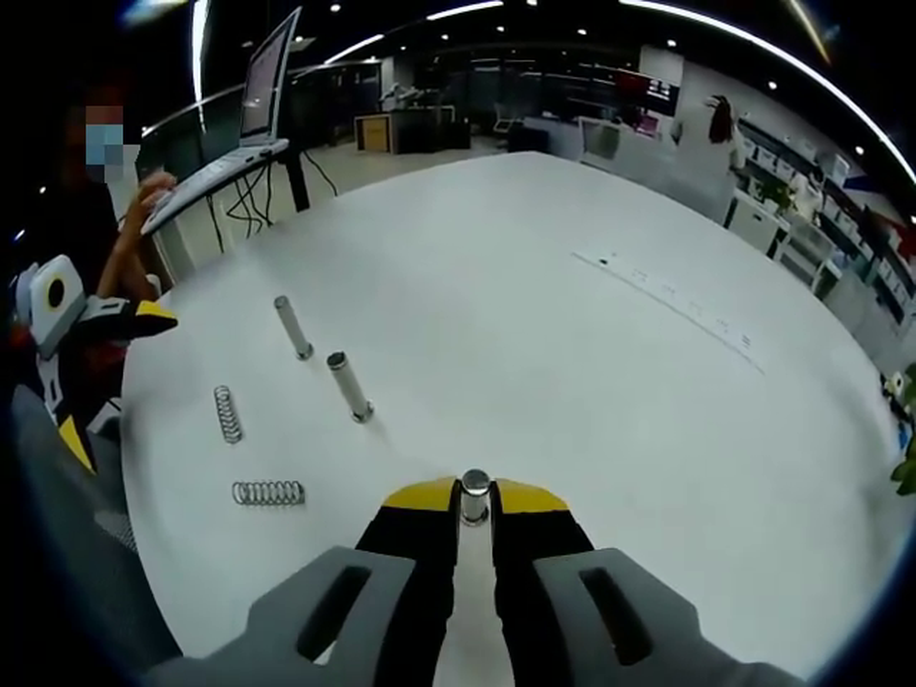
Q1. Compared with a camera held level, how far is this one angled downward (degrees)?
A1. 47°.

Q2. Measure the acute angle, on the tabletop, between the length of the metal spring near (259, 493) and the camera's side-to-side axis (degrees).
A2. 10°.

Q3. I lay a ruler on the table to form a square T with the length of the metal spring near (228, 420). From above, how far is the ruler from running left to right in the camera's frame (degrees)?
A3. 41°.

